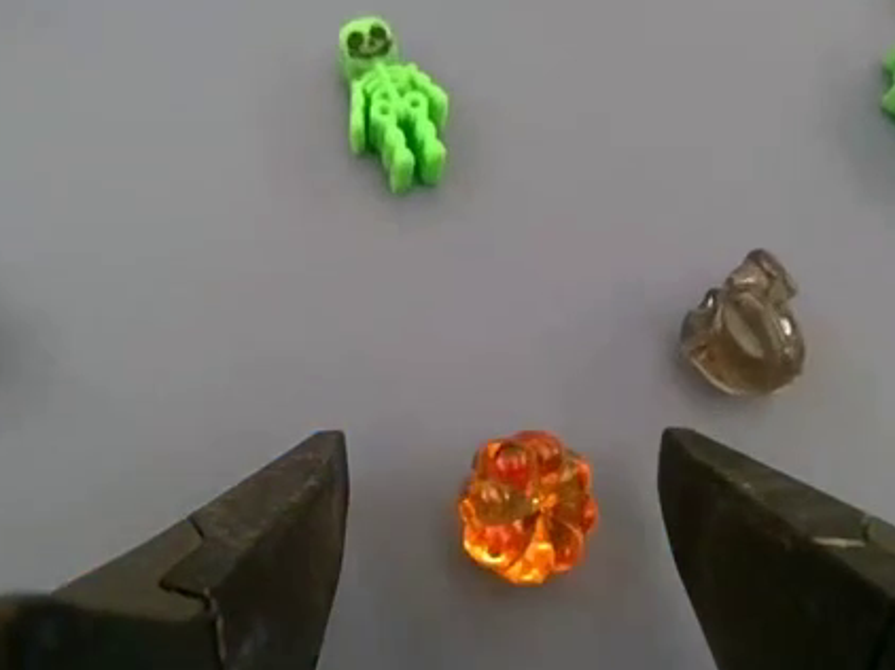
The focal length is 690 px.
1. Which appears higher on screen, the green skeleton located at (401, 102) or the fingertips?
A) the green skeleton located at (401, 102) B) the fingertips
A) the green skeleton located at (401, 102)
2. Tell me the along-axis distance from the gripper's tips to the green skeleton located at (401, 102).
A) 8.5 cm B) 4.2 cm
B) 4.2 cm
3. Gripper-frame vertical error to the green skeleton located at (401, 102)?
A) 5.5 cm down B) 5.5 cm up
B) 5.5 cm up
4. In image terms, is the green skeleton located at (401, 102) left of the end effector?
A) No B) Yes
B) Yes
